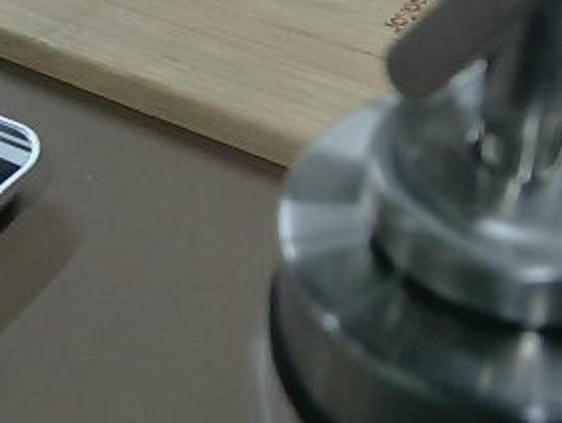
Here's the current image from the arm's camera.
Estimate depth: the spot at (385, 144). [metres] 0.177
Compare the depth of the spot at (347, 186) and the spot at (126, 90). Which is farther? spot at (126, 90)
camera to the spot at (399, 264) longer than camera to the spot at (78, 130)? no
Please verify whether the lens is less than 0.35 meters from the spot at (479, 146). yes
what depth is the spot at (487, 388) at
[metres] 0.156
So how far is the spot at (399, 264) from the spot at (78, 130)? [metres] 0.229
Compute the norm of the vector from the spot at (487, 388) to the spot at (126, 90). [metres] 0.251
